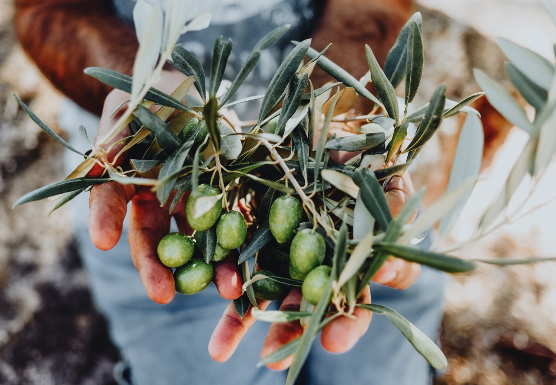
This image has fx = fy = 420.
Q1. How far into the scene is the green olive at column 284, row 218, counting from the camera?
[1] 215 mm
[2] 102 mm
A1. [1] 215 mm

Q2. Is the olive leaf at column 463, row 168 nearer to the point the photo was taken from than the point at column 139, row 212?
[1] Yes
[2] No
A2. [1] Yes

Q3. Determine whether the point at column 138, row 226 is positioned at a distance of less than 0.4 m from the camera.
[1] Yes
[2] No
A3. [1] Yes

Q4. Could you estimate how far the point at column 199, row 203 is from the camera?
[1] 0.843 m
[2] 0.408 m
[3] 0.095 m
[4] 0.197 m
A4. [4] 0.197 m

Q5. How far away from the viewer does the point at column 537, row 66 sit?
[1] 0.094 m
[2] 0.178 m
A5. [2] 0.178 m

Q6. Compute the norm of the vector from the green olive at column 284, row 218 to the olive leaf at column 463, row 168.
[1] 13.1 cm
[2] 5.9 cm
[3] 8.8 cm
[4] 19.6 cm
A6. [3] 8.8 cm

